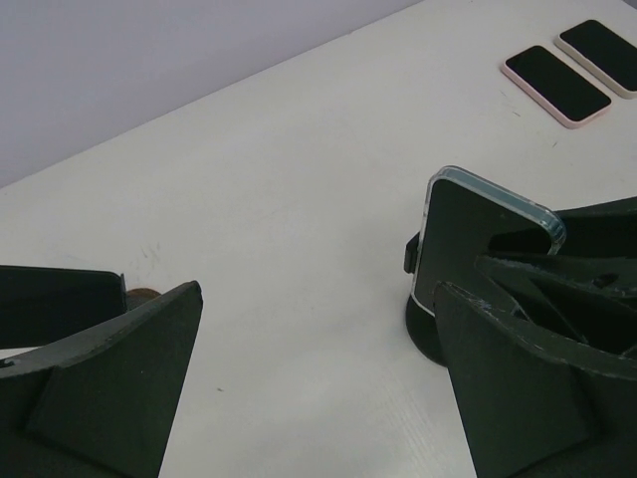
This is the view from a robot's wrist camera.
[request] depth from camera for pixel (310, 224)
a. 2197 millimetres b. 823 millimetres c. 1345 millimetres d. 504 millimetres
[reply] d
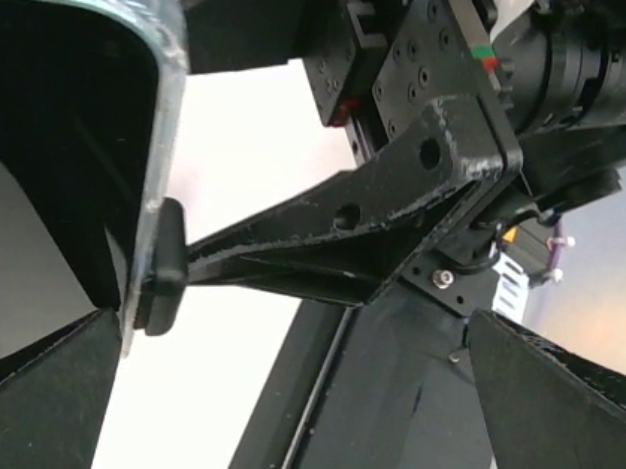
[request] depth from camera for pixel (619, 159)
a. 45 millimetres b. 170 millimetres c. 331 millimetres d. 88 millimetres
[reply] c
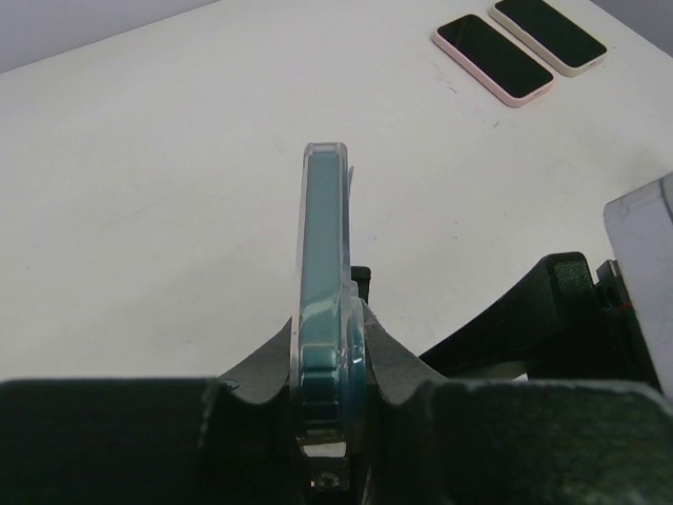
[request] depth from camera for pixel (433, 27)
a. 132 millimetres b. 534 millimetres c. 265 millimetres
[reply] b
